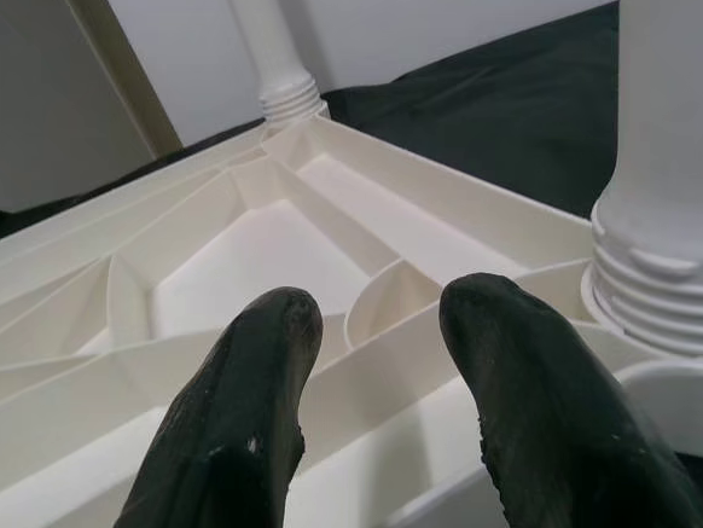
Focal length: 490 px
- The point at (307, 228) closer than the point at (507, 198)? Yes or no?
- no
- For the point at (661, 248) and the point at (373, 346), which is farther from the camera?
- the point at (373, 346)
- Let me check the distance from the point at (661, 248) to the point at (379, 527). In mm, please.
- 85 mm
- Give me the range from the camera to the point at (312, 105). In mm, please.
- 415 mm
